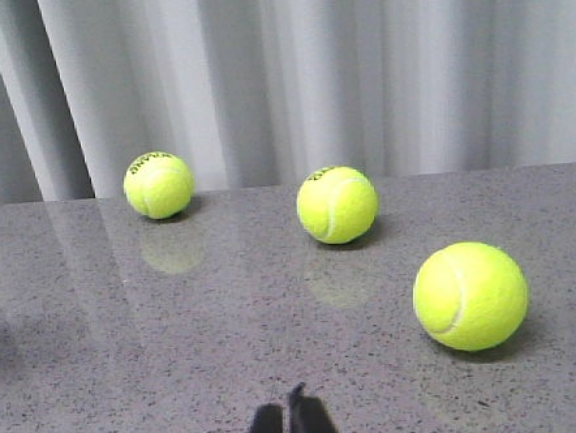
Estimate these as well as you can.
[INFO] the ball seen at <469, 288> real width: 65 mm.
[INFO] distance camera to the ball seen at <469, 288>: 367 mm.
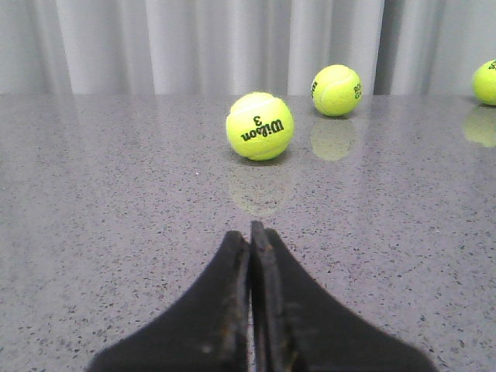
[INFO] distance camera to the ball seen at <259, 122>: 357 mm.
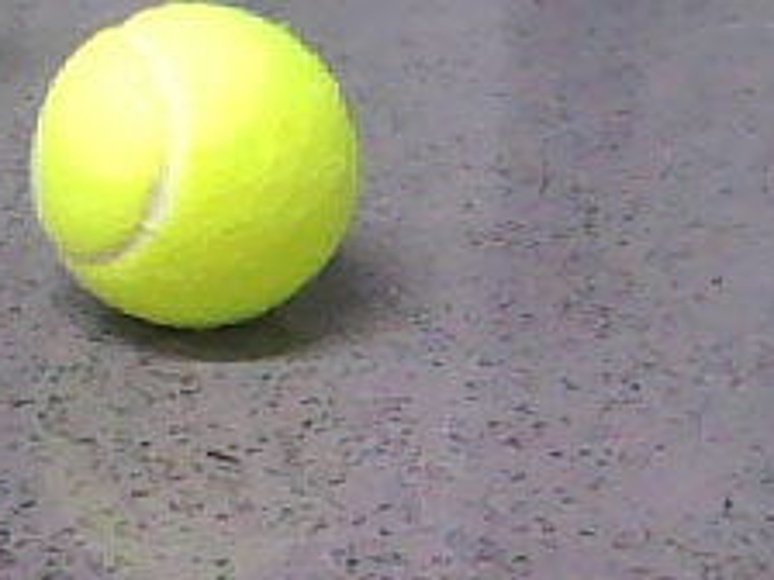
[INFO] distance camera to the ball seen at <198, 167>: 318 mm.
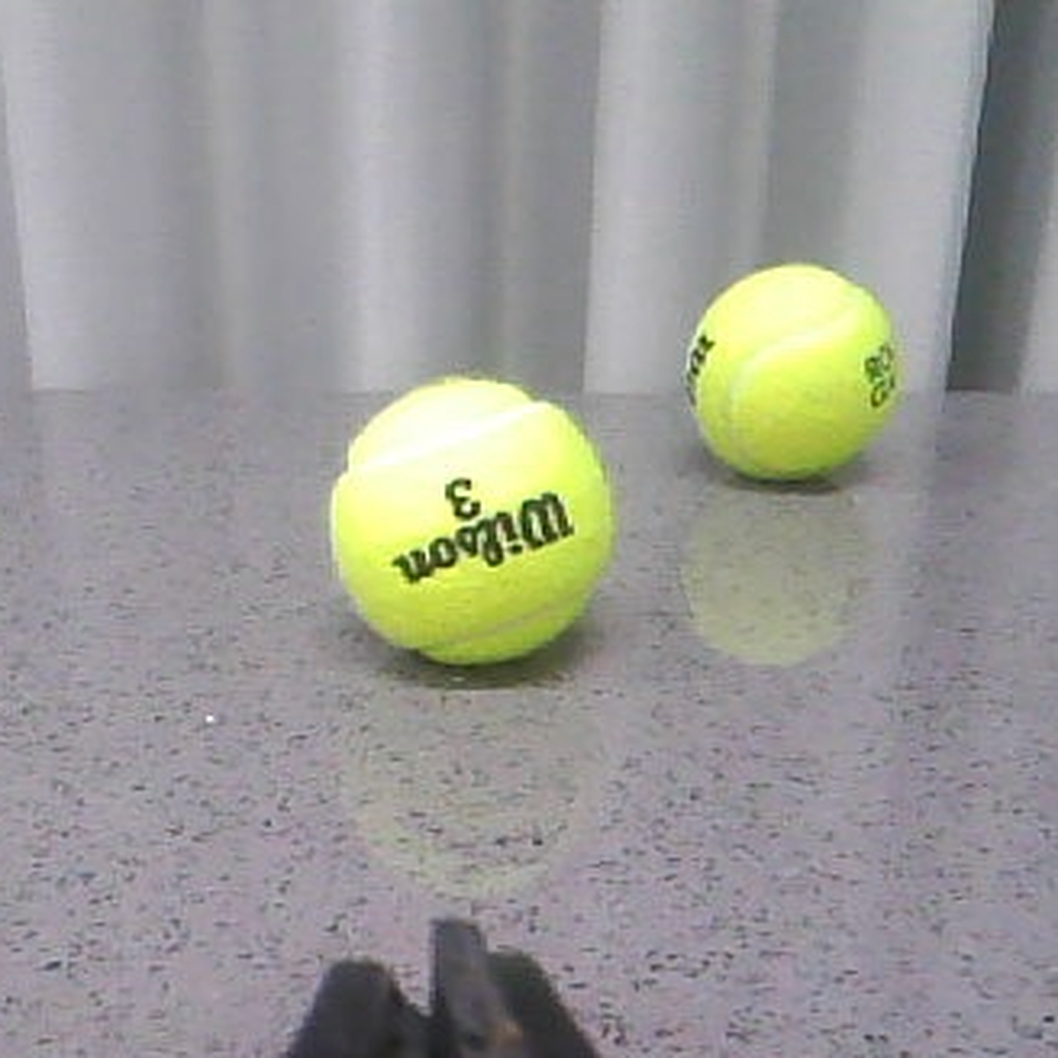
[INFO] distance camera to the ball seen at <472, 498>: 356 mm.
